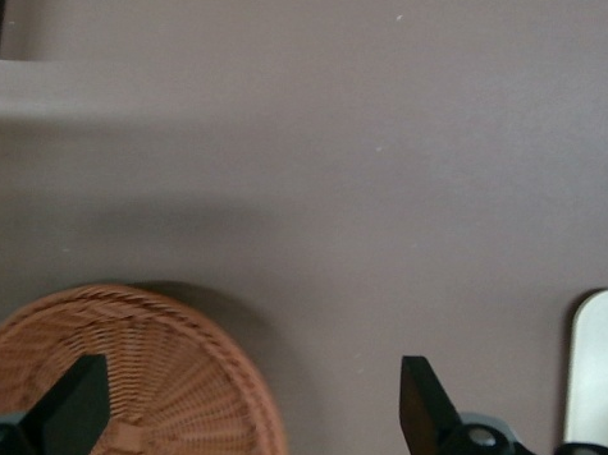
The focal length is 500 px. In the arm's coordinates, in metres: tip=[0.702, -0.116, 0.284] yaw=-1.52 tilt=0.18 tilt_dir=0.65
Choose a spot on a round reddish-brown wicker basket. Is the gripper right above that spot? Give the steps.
Round reddish-brown wicker basket: at (193, 435)
Going straight down, the gripper lands at: (312, 254)
Gap right in the image: about -0.107 m
Gap up in the image: about -0.161 m
Image right, in the arm's axes = (cos(yaw), sin(yaw)) = (cos(-1.52), sin(-1.52)) = (0.051, -0.999)
Image up, in the arm's axes = (-sin(yaw), cos(yaw)) = (0.999, 0.051)
Move = gap right * image right + gap up * image up = -0.107 * (0.051, -0.999) + (-0.161) * (0.999, 0.051) = (-0.166, 0.099) m
Goal = tip + move = (0.702, -0.116) + (-0.166, 0.099) = (0.536, -0.017) m
Distance to move = sqrt((-0.166)^2 + 0.099^2) = 0.193 m
Lined up (within 0.02 m)? 0.193 >= 0.02, so no
